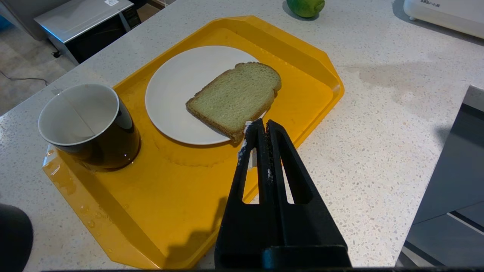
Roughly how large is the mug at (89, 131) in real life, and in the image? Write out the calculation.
True size ~ 9.6 cm
Edges: (76, 157), (112, 89)
Size in pixels = sqrt((112 - 76)**2 + (157 - 89)**2) = 77 px
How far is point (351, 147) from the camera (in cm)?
35.6
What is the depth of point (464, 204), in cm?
66.9
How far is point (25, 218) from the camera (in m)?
0.30
